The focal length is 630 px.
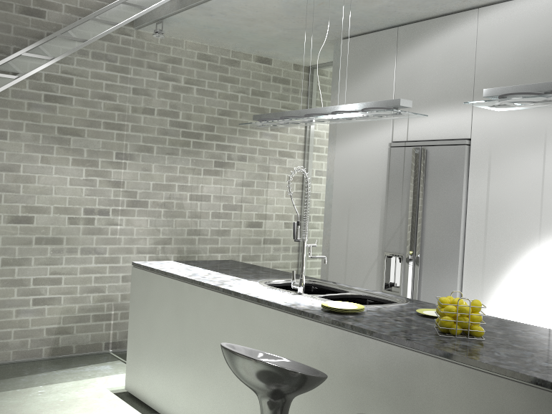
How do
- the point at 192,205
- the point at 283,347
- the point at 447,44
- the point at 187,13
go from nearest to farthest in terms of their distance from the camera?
the point at 283,347, the point at 447,44, the point at 187,13, the point at 192,205

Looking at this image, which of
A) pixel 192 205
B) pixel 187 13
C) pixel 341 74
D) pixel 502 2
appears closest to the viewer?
pixel 502 2

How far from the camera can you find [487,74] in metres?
4.57

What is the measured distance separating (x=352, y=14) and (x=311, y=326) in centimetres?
288

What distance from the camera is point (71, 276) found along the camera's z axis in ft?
18.3

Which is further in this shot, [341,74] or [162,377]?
[341,74]

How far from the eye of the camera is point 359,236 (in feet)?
18.1

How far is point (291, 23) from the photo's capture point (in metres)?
5.39

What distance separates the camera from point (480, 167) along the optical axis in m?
4.60

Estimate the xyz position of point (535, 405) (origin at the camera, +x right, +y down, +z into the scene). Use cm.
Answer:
(88, 67, 220)

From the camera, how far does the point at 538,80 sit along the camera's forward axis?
4.27m

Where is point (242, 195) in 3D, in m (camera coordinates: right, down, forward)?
(-0.35, -0.12, 6.65)

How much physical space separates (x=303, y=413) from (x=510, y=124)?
8.25ft

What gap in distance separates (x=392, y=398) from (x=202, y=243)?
12.8ft

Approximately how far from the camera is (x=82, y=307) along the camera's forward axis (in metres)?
5.65

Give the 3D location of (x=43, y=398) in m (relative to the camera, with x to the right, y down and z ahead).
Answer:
(-1.66, 1.36, 4.49)

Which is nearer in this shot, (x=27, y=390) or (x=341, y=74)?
(x=27, y=390)

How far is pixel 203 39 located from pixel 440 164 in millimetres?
2648

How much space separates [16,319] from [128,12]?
2720 mm

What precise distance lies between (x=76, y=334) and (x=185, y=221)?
1.46 m

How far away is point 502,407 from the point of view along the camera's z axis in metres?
2.30

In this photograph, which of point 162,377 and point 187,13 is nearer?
point 162,377

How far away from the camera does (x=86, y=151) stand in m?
5.59
